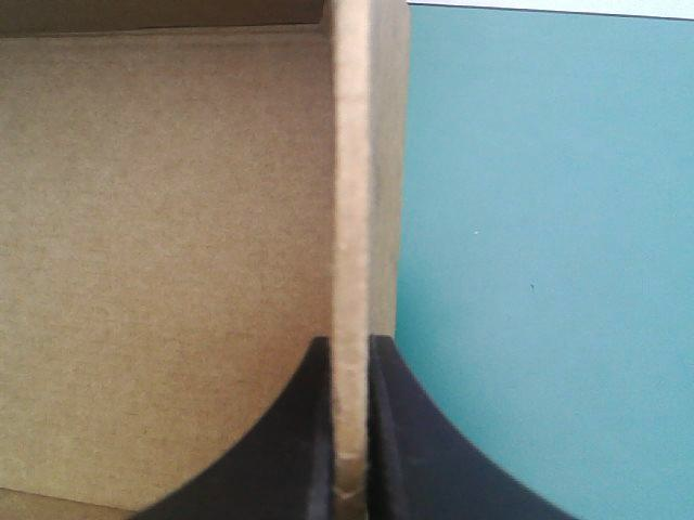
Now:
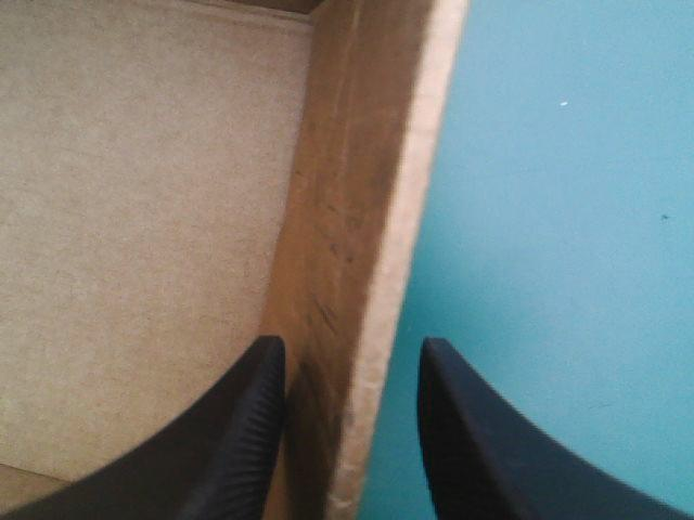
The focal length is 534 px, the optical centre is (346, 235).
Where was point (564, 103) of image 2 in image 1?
[482, 234]
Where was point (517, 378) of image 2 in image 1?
[469, 371]
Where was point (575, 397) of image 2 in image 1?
[500, 381]
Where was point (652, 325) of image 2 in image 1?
[536, 341]
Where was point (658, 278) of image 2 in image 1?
[537, 317]
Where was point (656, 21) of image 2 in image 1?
[522, 196]
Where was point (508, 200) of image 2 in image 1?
[458, 280]
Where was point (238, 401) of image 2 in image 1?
on the gripper
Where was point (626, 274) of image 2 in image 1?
[520, 315]
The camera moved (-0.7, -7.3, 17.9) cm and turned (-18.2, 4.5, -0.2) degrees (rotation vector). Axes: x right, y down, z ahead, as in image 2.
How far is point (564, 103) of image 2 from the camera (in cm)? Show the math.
Match in image 1: (482, 234)
Lens distortion: small
Corrected for the turn = (482, 234) rotated by (18.2, -4.5, 0.2) degrees = (444, 60)
Disparity in x = 444 − 564 = -120 px
Pixels from centre = 444 − 346 = 98 px
Depth = (focal length × move right − pixels from centre × move ahead) / disparity = (534 × (-0.7) − 98 × 17.9) / (-120) = (-373.8 − 1754.2) / (-120) = -2128 / (-120) = 17.7 cm
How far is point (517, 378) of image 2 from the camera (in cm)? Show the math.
Match in image 1: (469, 371)
Lens distortion: small
Corrected for the turn = (469, 371) rotated by (18.2, -4.5, 0.2) degrees = (422, 198)
Disparity in y = 198 − 378 = -180 px
Pixels from centre = 198 − 235 = -37 px
Depth = (focal length × move down − pixels from centre × move ahead) / disparity = (534 × (-7.3) − (-37) × 17.9) / (-180) = (-3898.2 − (-662.3)) / (-180) = -3235.9 / (-180) = 18.0 cm
